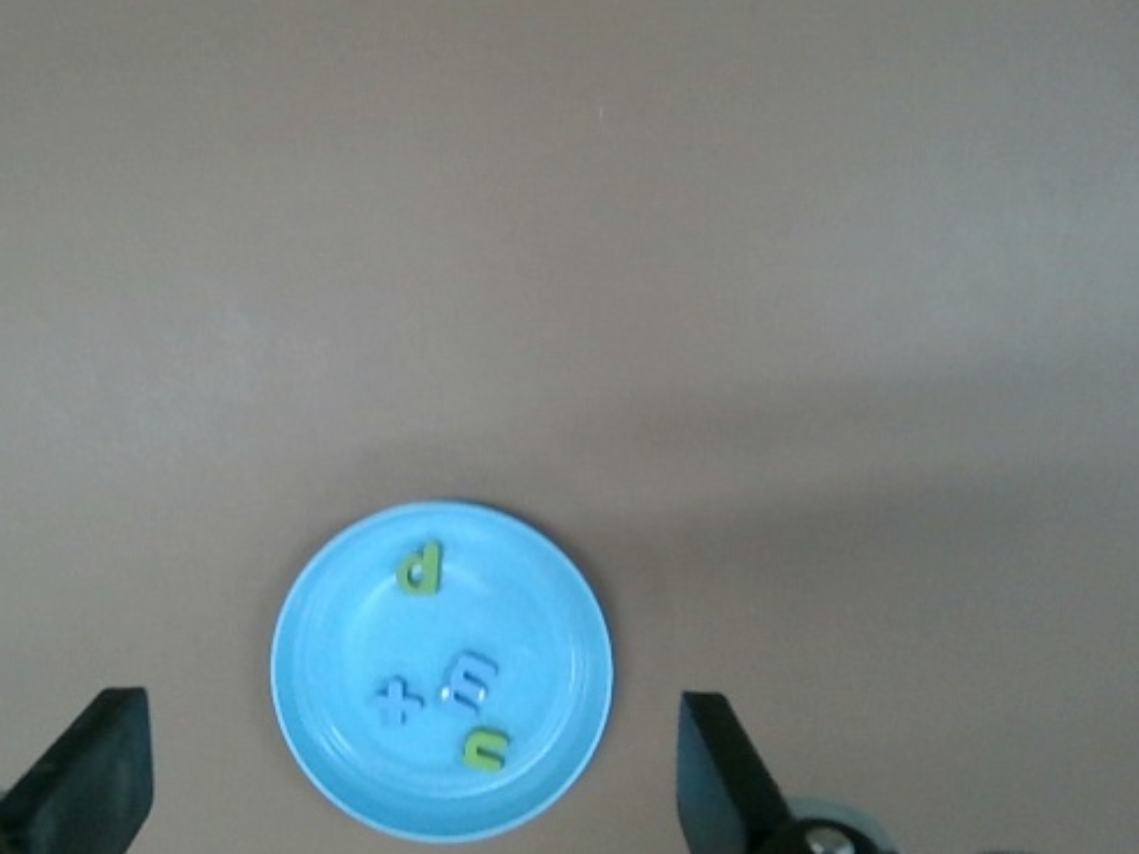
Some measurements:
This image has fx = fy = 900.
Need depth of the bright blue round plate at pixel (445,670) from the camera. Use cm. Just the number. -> 54.4
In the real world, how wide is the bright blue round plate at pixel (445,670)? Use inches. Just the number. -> 7.9
